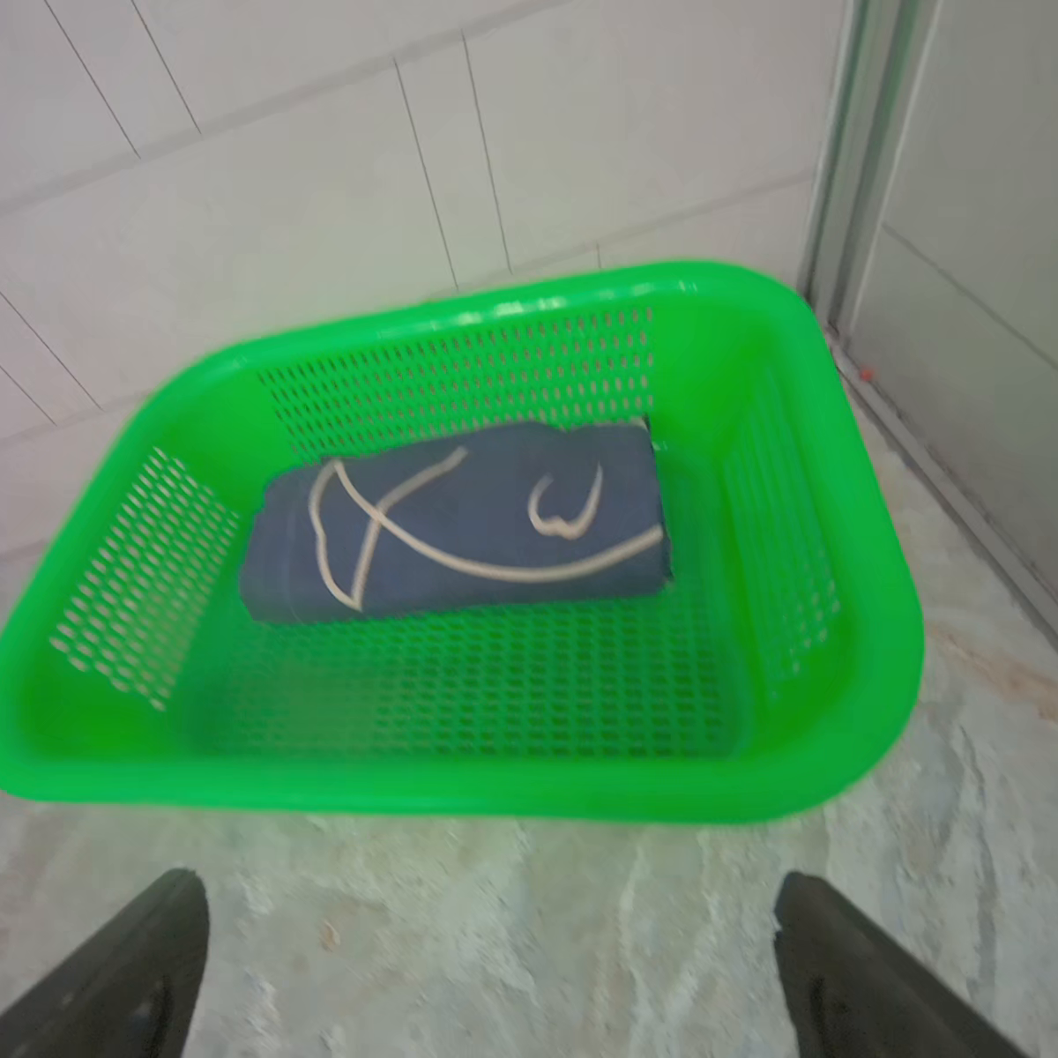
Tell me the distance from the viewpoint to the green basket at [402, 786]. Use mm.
201 millimetres
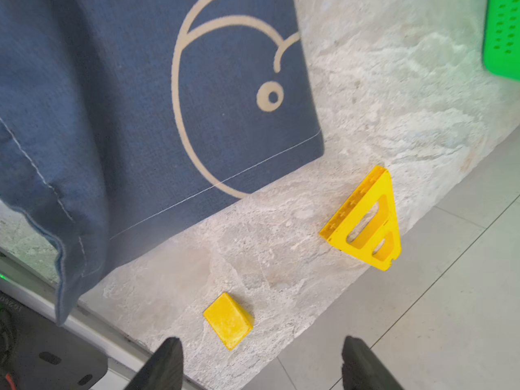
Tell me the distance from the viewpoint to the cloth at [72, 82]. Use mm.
137 millimetres
